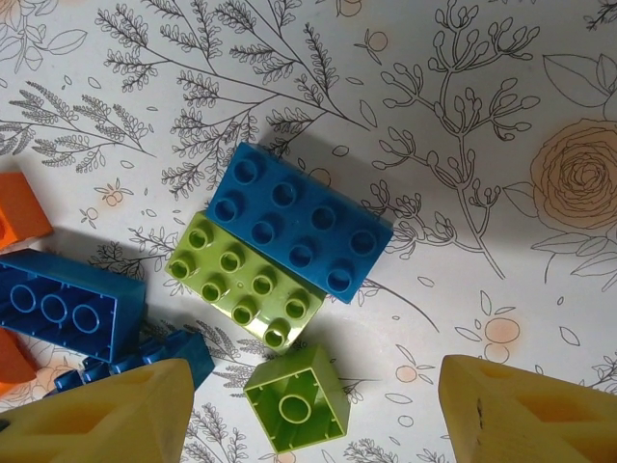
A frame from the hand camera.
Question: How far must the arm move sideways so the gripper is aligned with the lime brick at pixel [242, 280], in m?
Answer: 0.029 metres left.

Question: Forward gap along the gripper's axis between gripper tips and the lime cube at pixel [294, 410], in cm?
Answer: 3.6 centimetres.

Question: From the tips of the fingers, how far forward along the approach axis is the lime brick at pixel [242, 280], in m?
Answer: 0.062 metres.

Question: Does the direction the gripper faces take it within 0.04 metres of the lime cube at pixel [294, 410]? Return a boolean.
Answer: False

